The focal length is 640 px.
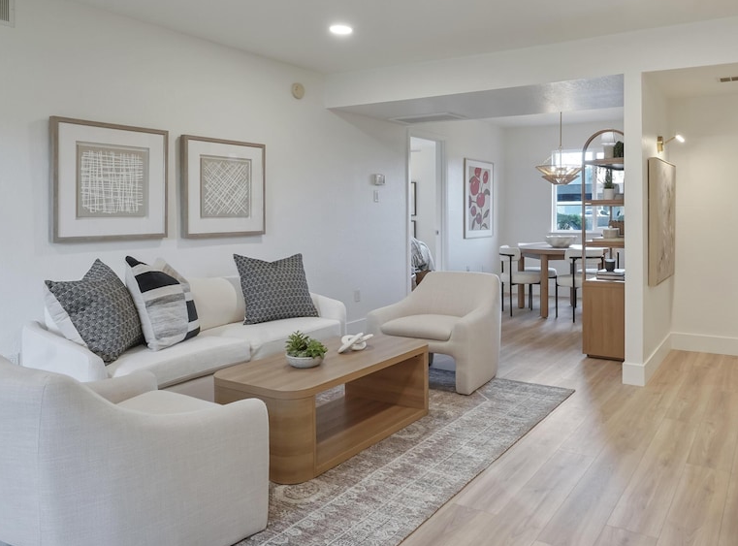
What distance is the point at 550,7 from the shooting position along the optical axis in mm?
3837

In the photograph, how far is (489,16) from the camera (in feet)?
13.1

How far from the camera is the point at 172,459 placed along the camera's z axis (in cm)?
205

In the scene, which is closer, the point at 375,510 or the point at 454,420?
the point at 375,510

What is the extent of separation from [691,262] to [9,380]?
18.1 ft

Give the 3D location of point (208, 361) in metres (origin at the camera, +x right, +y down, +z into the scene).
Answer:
(-0.90, 0.50, 3.55)

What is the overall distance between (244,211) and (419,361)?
77.9 inches

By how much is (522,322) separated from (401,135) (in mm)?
2483

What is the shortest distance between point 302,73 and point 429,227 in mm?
3462

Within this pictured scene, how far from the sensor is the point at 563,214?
31.2 ft

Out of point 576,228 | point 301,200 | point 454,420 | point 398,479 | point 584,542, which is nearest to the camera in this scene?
point 584,542

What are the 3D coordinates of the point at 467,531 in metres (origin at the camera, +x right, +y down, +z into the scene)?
(0.38, 0.99, 2.44)

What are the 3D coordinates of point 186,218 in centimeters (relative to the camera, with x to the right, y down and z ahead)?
(-129, -39, 448)

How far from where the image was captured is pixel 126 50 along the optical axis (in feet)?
13.4

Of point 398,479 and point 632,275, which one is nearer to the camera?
point 398,479

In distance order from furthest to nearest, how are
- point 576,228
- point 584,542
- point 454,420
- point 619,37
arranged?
point 576,228, point 619,37, point 454,420, point 584,542

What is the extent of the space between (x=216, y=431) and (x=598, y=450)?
6.72 feet

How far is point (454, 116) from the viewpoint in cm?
617

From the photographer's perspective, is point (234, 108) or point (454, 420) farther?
point (234, 108)

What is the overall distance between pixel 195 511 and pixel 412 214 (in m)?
6.86

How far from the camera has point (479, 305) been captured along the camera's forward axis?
4.57 meters

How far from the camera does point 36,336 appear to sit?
320cm

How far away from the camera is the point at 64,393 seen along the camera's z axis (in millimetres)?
1790
